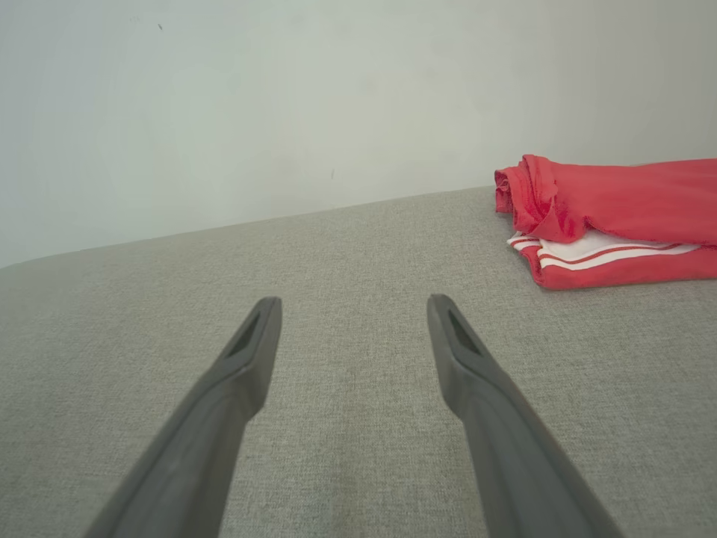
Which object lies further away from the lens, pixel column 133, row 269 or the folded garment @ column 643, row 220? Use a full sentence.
As for pixel column 133, row 269 and the folded garment @ column 643, row 220, the farther away is pixel column 133, row 269.
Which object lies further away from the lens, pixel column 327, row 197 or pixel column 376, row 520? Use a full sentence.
As for pixel column 327, row 197 and pixel column 376, row 520, the farther away is pixel column 327, row 197.
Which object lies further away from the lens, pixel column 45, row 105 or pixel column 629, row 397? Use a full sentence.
As for pixel column 45, row 105 and pixel column 629, row 397, the farther away is pixel column 45, row 105.
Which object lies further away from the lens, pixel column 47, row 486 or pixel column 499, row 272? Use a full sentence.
As for pixel column 47, row 486 and pixel column 499, row 272, the farther away is pixel column 499, row 272.
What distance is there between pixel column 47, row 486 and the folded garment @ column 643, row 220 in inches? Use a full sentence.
Pixel column 47, row 486 and the folded garment @ column 643, row 220 sit about 15.3 in from each other.
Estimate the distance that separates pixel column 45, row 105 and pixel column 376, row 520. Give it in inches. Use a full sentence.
A string stretched from pixel column 45, row 105 to pixel column 376, row 520 would measure 30.1 in.
